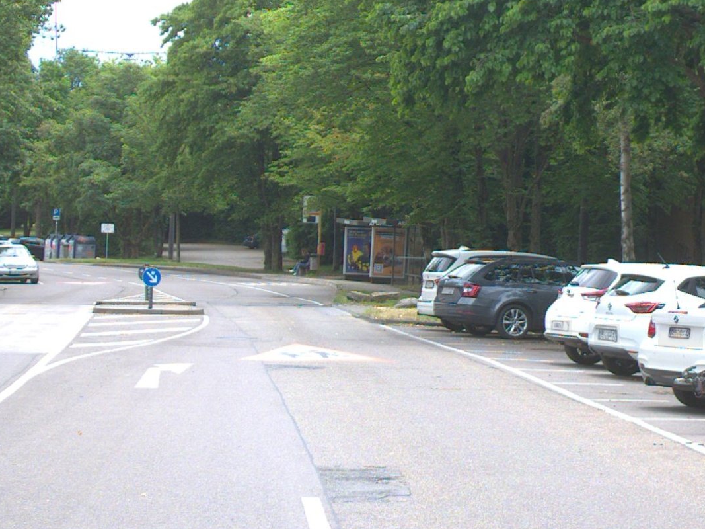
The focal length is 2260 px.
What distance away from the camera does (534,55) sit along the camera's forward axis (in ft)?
123

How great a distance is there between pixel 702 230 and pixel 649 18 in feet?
143

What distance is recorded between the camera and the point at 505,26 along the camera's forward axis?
123ft

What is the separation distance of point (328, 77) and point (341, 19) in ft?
9.39

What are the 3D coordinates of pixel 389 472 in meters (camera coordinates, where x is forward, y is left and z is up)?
(15.71, -0.26, -1.43)

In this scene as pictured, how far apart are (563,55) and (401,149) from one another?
31.8 metres

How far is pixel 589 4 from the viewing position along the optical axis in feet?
122

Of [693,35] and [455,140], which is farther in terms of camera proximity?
[455,140]

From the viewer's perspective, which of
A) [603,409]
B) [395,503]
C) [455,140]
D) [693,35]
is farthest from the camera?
[455,140]

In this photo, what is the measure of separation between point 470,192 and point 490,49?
96.8ft

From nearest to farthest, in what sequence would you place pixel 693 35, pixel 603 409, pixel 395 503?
pixel 395 503
pixel 603 409
pixel 693 35

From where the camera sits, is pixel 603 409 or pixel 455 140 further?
pixel 455 140

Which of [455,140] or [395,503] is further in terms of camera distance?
[455,140]

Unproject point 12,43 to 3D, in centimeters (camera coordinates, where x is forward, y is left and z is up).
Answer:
(6217, 932, 603)

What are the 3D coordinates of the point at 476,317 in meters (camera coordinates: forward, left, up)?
(40.64, -2.22, -0.94)

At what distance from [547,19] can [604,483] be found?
2245cm

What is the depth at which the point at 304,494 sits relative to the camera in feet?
46.7

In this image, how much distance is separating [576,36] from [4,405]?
21647 mm

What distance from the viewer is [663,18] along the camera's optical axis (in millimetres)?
36214

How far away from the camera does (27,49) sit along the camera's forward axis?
198ft

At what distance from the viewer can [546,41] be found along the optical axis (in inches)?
1474

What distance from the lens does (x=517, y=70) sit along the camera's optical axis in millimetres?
37504

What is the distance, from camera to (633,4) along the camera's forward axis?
36.8 m
